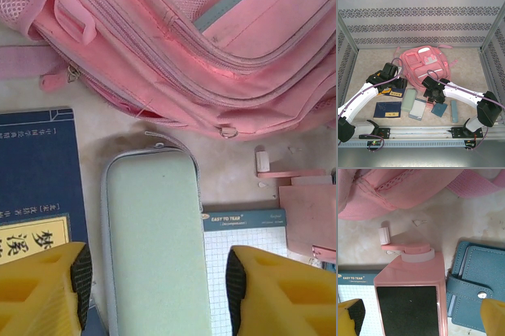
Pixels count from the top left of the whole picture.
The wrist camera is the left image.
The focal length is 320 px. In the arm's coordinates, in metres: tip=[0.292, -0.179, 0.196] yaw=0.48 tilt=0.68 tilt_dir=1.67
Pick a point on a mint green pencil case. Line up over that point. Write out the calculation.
Mint green pencil case: pixel (150, 238)
Where the gripper would land: (100, 222)
Error right in the image ≈ 0.035 m
Error up in the image ≈ -0.011 m
Image right, in the arm's axes = (cos(yaw), sin(yaw)) = (cos(0.48), sin(0.48)) = (0.887, 0.462)
Image up, in the arm's axes = (-sin(yaw), cos(yaw)) = (-0.462, 0.887)
Move = error right · image right + error up · image up = 0.035 · (0.887, 0.462) + (-0.011) · (-0.462, 0.887) = (0.036, 0.006) m
New position = tip + move = (0.292, -0.179) + (0.036, 0.006) = (0.328, -0.173) m
Distance to move = √(0.036² + 0.006²) = 0.036 m
Lined up before moving (within 0.02 m)? 0.036 ≥ 0.02, so no
